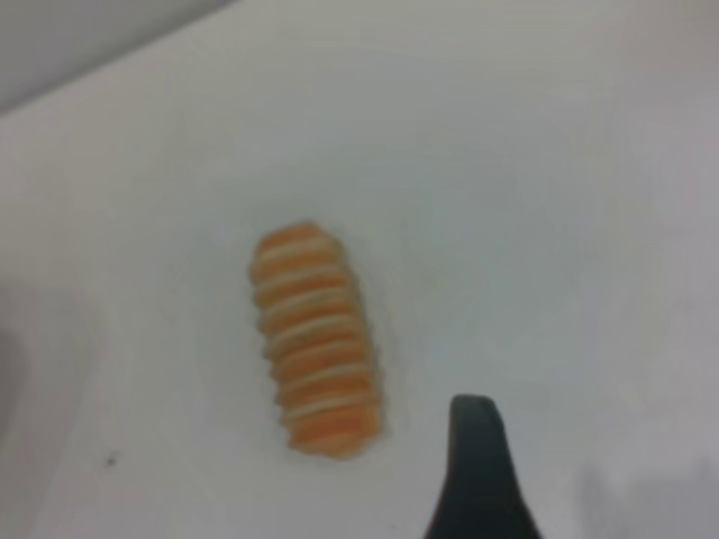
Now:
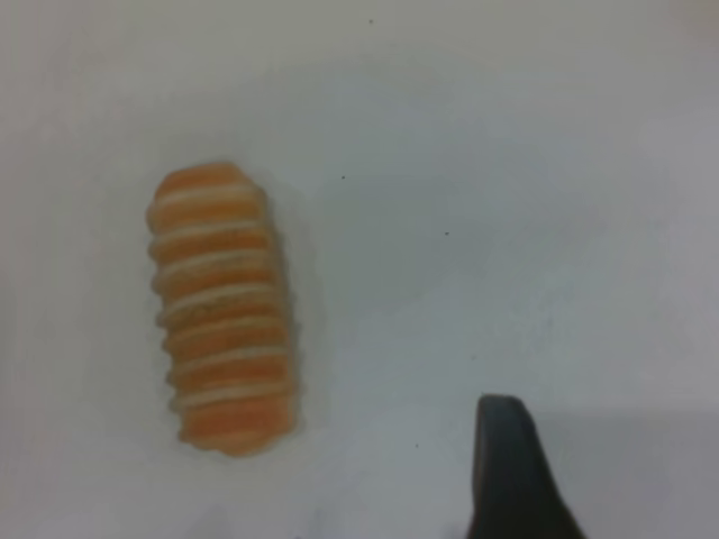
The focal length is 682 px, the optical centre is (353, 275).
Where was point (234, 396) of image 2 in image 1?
[330, 406]
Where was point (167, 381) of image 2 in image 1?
[275, 401]
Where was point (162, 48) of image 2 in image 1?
[247, 136]
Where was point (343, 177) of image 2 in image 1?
[403, 223]
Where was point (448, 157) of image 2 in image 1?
[490, 196]
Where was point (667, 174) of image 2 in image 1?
[681, 189]
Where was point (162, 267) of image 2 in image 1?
[263, 311]
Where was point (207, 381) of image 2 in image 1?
[308, 395]
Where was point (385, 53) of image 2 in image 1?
[428, 117]
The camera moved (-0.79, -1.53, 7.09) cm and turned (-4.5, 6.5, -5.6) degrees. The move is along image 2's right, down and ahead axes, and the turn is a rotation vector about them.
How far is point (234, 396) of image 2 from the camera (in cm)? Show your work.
Match in image 1: (330, 406)
Lens distortion: small
Corrected for the turn = (330, 406) rotated by (4.5, -6.5, 5.6) degrees = (243, 346)
Disparity in y = 346 - 396 = -50 px
Pixels from centre = 346 - 275 = 71 px
Depth = (focal length × move down - pixels from centre × move ahead) / disparity = (682 × (-1.53) - 71 × 7.09) / (-50) = (-1043.46 - 503.39) / (-50) = -1546.85 / (-50) = 30.9 cm
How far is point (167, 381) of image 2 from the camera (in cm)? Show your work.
Match in image 1: (275, 401)
Lens distortion: small
Corrected for the turn = (275, 401) rotated by (4.5, -6.5, 5.6) degrees = (187, 336)
Disparity in y = 336 - 381 = -45 px
Pixels from centre = 336 - 275 = 61 px
Depth = (focal length × move down - pixels from centre × move ahead) / disparity = (682 × (-1.53) - 61 × 7.09) / (-45) = (-1043.46 - 432.49) / (-45) = -1475.95 / (-45) = 32.8 cm
